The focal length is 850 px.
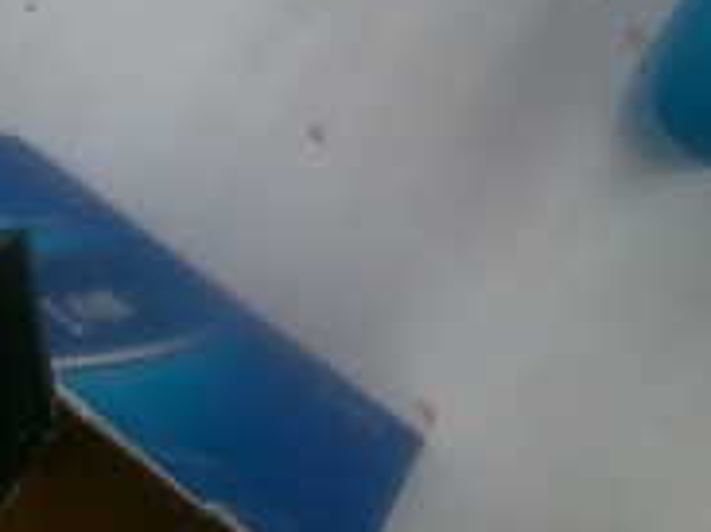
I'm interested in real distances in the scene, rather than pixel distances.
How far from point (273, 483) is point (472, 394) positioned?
0.458 feet

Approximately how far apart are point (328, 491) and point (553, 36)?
210 mm

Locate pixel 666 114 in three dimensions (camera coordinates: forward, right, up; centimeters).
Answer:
(22.4, 8.4, 4.1)

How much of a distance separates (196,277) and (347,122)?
0.099 metres

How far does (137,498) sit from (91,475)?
0.024 meters

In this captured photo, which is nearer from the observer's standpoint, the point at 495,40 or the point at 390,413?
the point at 495,40

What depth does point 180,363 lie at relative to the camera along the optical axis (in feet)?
0.985

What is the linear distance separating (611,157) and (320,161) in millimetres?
129

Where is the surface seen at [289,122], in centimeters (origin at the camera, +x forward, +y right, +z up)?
(38.5, -3.0, 6.6)

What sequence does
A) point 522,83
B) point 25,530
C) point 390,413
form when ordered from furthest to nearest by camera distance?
point 390,413 > point 522,83 > point 25,530

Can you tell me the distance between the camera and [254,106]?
0.388 metres

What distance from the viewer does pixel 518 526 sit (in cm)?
38.3

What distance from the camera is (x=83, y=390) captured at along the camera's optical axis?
0.797 feet

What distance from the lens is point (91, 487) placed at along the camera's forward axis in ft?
1.278

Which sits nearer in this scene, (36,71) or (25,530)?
(25,530)

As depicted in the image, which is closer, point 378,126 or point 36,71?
point 378,126

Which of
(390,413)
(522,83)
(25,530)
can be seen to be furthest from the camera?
(390,413)

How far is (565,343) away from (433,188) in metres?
0.090

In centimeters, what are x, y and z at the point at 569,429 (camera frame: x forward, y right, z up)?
(37.3, 9.5, -7.2)

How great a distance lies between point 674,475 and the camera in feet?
1.201

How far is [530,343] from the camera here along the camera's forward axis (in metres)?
0.373

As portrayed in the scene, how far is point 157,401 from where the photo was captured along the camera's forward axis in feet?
0.865

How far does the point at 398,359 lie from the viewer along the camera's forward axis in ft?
1.267
